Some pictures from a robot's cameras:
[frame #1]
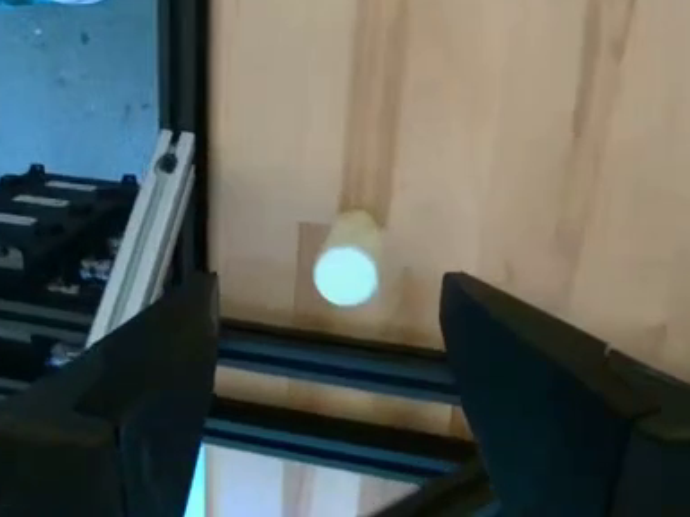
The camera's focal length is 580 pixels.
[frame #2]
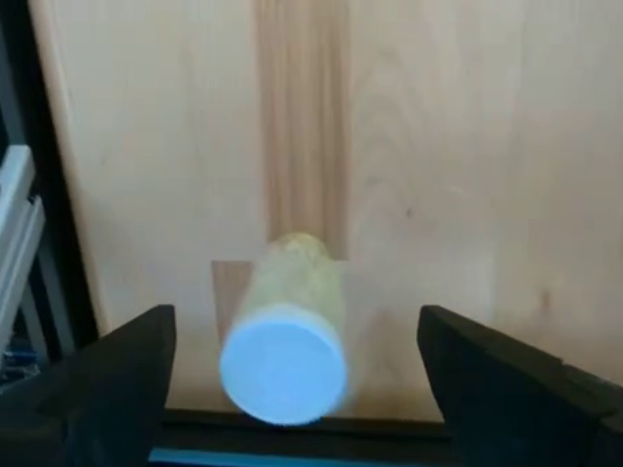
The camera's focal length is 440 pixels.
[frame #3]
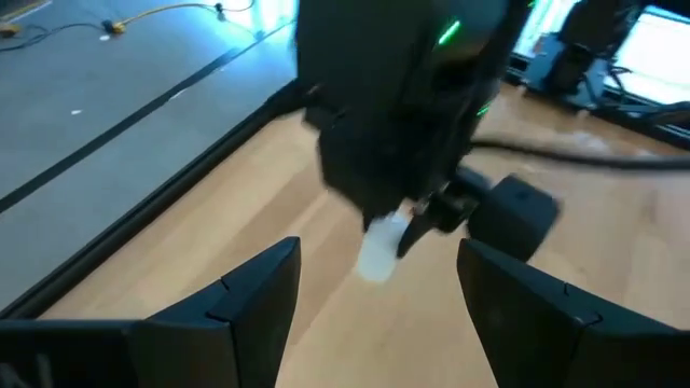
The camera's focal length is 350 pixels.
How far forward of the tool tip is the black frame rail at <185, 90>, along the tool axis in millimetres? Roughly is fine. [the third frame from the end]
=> I'd say 202mm.
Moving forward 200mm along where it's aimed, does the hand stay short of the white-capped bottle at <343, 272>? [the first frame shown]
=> No.
